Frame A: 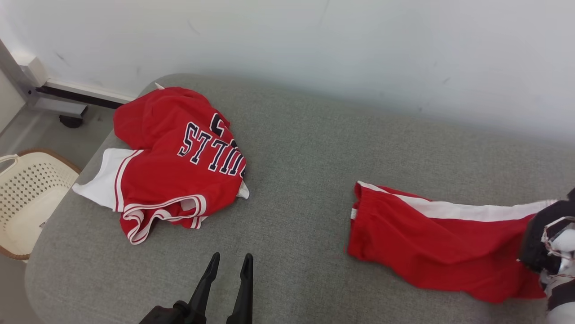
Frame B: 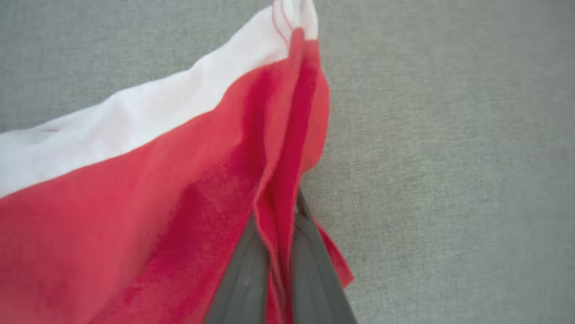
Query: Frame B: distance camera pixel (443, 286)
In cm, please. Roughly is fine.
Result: 14
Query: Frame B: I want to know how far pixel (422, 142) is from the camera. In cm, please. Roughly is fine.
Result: 14
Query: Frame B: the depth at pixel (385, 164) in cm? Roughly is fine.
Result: 14
